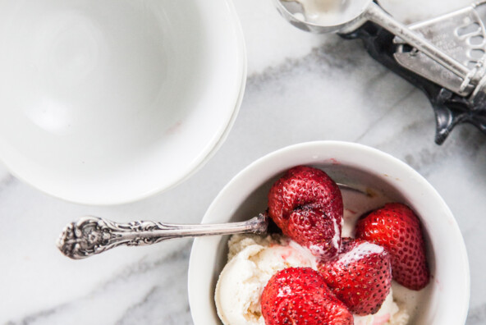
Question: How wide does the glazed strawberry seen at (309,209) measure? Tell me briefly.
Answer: That'd be about 1.3 inches.

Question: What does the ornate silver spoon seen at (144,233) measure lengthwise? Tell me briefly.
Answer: I'd put the ornate silver spoon seen at (144,233) at 5.3 inches.

